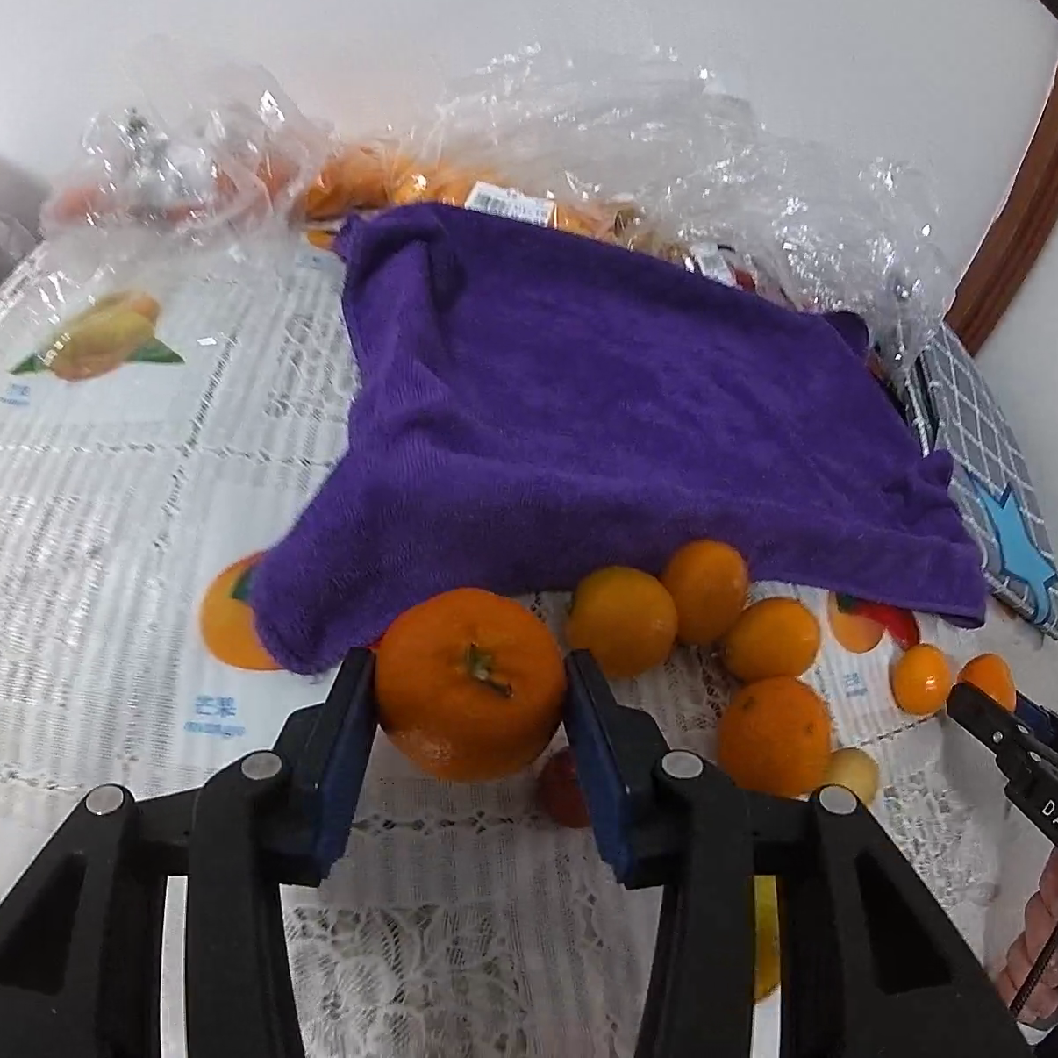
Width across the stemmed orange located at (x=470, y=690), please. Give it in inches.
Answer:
Best guess: 1.5in.
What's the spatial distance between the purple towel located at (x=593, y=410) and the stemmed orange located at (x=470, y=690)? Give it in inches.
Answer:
Approximately 6.7in.
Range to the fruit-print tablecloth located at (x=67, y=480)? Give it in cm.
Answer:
It's roughly 15.5cm from the lens.
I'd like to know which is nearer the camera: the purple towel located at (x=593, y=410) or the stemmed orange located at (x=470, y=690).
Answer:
Looks like the stemmed orange.
